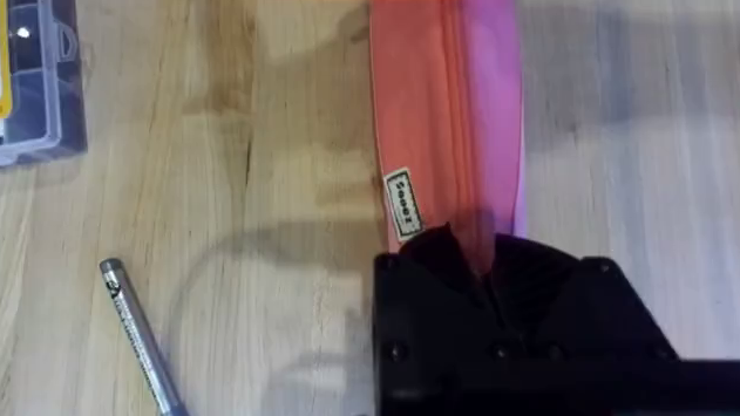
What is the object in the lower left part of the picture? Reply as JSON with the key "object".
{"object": "silver marker or pen"}
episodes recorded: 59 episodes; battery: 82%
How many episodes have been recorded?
59 episodes have been recorded.
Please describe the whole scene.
A dark gripper reaches in from the bottom of the view towards a pink and coral zippered pouch lying on a light wooden tabletop. A silver marker or pen lies to the left, and part of a clear plastic case shows in the upper left corner. Soft shadows fall across the wood.
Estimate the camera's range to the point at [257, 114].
Its depth is about 28.3 cm.
